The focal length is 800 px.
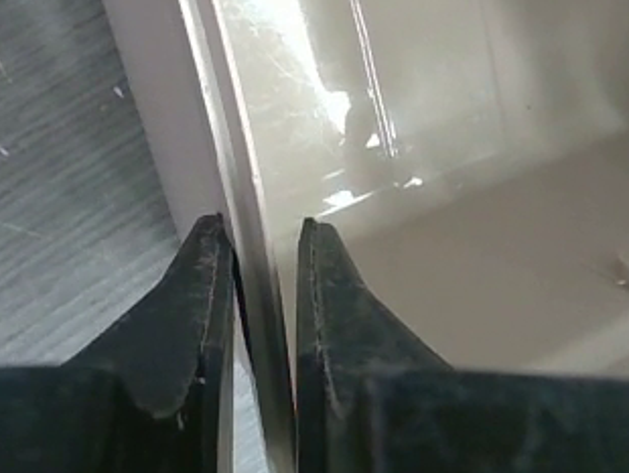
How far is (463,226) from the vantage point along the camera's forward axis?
0.801ft

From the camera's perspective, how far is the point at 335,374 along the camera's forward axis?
0.263ft

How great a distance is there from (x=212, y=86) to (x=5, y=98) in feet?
0.354

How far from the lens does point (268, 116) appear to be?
0.771 feet

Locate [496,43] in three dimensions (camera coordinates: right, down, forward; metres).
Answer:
(0.059, -0.063, 0.258)

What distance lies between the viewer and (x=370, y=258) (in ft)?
0.772

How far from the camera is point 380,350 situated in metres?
0.089

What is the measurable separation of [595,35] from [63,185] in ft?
0.604

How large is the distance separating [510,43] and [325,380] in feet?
0.679

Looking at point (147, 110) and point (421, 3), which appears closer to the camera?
point (147, 110)

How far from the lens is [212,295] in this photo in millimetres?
106

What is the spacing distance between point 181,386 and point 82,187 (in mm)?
154

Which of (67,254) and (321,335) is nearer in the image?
(321,335)

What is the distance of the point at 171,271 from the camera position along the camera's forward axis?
0.377 feet

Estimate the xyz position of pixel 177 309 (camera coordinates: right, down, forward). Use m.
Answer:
(-0.017, 0.009, 0.100)

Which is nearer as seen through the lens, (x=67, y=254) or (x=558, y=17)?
(x=67, y=254)

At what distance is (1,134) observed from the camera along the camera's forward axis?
20.5 cm

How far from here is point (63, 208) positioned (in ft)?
0.713

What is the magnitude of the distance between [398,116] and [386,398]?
0.700 feet

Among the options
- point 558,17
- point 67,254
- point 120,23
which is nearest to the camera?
point 120,23

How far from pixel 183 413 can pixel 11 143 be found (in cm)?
16.2

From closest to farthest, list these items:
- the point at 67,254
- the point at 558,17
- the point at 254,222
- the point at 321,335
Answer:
the point at 321,335, the point at 254,222, the point at 67,254, the point at 558,17

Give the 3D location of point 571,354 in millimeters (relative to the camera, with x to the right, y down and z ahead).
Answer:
(60, 27, 193)
